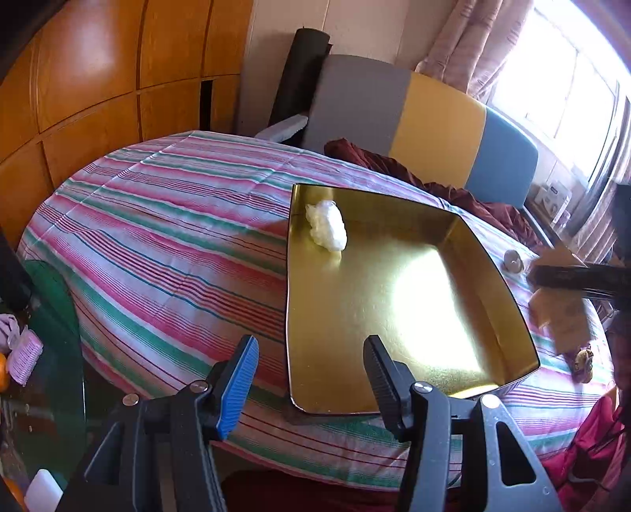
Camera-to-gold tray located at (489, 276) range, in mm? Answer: 264 mm.
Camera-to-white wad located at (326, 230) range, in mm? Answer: 277 mm.
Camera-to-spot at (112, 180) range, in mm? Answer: 347 mm.
